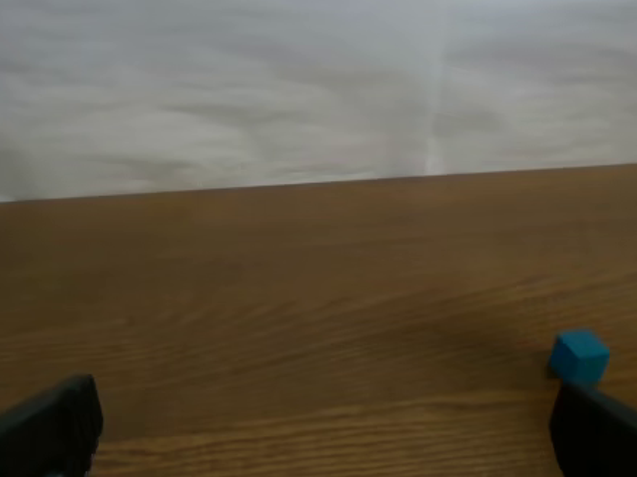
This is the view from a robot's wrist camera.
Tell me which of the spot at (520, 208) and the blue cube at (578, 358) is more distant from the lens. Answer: spot at (520, 208)
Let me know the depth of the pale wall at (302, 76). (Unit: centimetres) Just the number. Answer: 59
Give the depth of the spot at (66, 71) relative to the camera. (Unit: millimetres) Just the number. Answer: 549
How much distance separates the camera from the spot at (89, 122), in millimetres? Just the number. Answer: 581
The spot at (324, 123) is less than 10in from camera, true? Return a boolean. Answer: false
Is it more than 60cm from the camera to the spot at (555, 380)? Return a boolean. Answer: false
